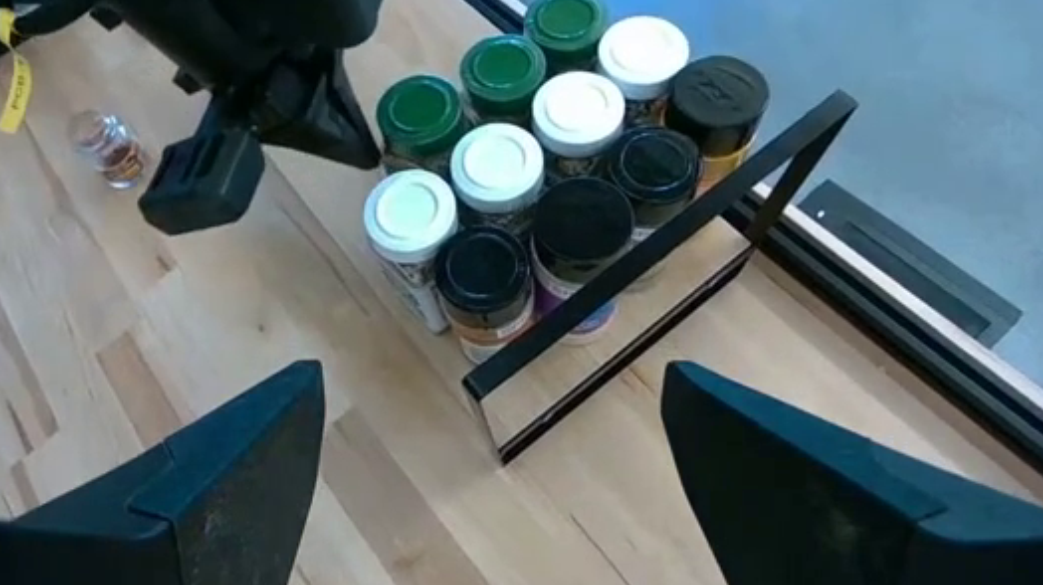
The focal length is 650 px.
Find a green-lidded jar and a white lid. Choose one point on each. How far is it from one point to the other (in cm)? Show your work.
Green-lidded jar: at (506, 64), depth ≈ 33.3 cm
White lid: at (409, 213), depth ≈ 30.5 cm
Offset across the image ≈ 9.4 cm
Depth offset = 33.3 − 30.5 = 2.8 cm
Distance = √(offset across the image² + depth offset²) = √(9.4² + 2.8²) = 9.8 cm
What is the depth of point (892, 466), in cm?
6.8
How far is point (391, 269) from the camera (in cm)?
32.6
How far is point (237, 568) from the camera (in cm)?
7.2
